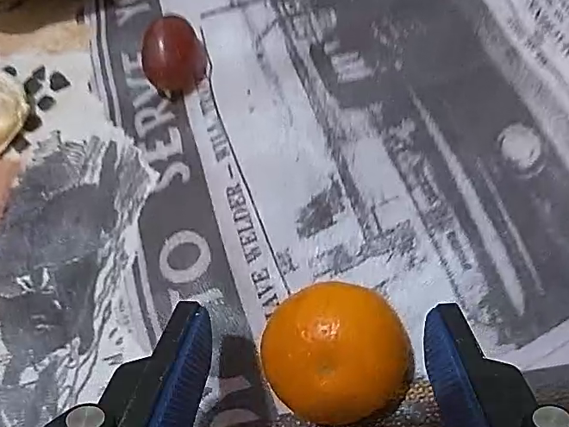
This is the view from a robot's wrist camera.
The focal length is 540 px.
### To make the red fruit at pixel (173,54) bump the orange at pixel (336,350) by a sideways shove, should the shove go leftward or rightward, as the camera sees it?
Rightward

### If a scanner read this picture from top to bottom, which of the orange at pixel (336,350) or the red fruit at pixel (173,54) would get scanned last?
The orange

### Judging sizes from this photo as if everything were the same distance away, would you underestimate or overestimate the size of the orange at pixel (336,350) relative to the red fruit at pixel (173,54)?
Overestimate

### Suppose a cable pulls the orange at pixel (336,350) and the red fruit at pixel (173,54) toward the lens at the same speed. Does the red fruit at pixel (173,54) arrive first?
No

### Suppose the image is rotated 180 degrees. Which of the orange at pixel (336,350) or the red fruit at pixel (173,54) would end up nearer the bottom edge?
The red fruit

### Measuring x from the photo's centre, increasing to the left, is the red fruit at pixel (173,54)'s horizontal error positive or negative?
Positive

